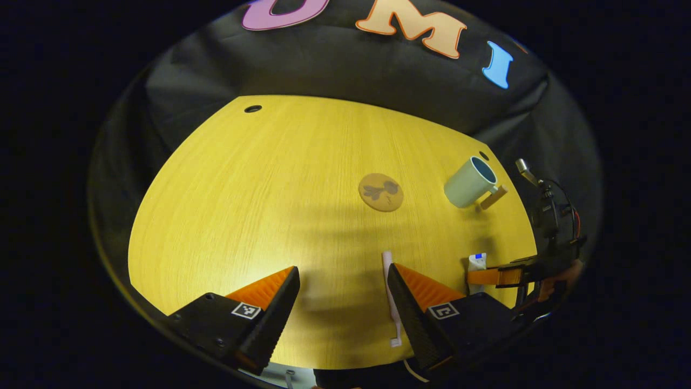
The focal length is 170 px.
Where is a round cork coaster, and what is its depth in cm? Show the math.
Position in the image: (380, 189)
Edges: (361, 179), (400, 205)
Size in pixels = √((400 - 361)² + (205 - 179)²) = 47 px
Physical size ≈ 8.0 cm
Depth = focal length · physical size / size in pixels = 170 · 8.0 / 47 = 28.9 cm
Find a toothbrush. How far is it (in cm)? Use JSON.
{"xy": [387, 260], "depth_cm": 20.7}
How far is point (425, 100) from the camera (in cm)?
48.6
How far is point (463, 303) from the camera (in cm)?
6.3
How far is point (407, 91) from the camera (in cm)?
46.3
